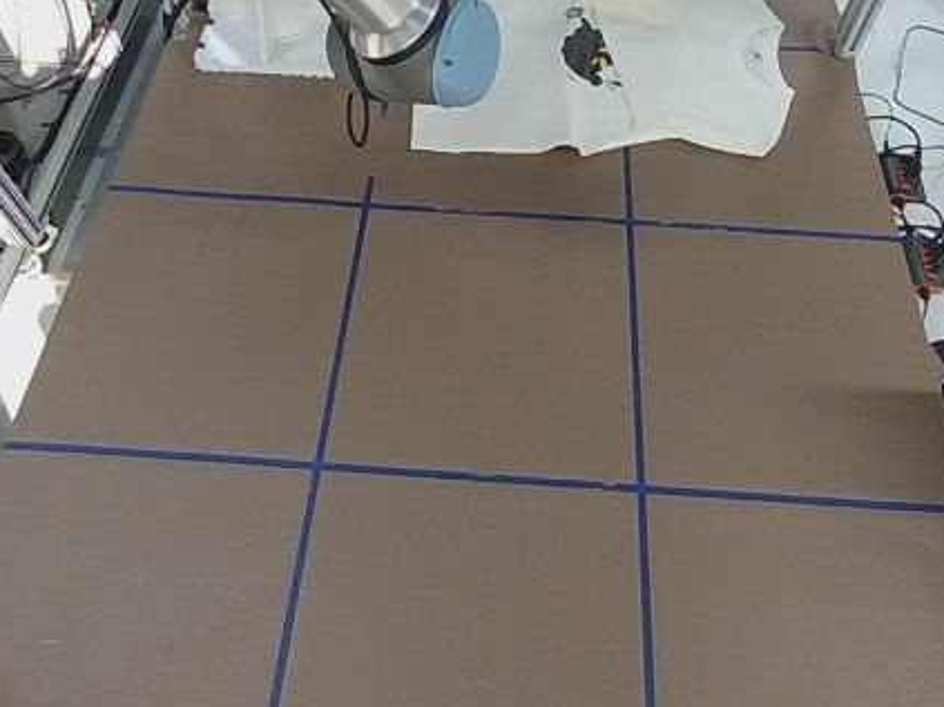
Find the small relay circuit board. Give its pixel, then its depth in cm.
(902, 172), 137.3 cm
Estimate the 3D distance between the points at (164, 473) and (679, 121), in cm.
91.3
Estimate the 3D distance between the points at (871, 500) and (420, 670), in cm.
56.8
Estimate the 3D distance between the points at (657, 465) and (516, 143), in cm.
54.4
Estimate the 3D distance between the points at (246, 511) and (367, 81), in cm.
53.0
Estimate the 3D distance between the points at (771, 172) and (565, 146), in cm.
32.5
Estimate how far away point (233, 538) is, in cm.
97.3
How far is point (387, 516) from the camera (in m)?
0.98
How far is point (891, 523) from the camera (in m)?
0.98
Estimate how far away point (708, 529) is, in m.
0.98
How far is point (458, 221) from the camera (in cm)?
123.3
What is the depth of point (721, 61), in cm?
143.2
